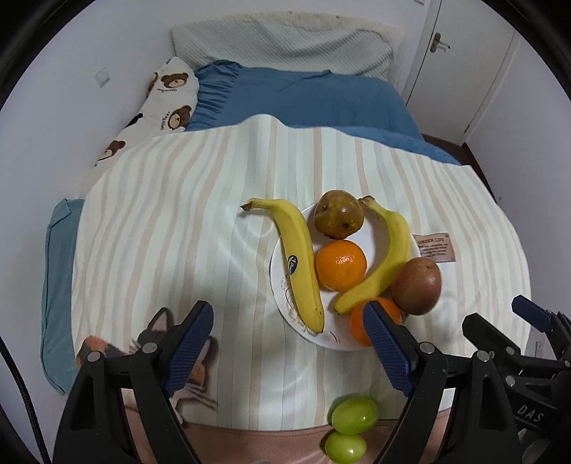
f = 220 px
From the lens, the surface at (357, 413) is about 18.8 cm away.
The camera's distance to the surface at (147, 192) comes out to 29.6 cm.
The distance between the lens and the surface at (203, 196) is 29.4 cm.
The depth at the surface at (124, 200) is 29.1 cm.
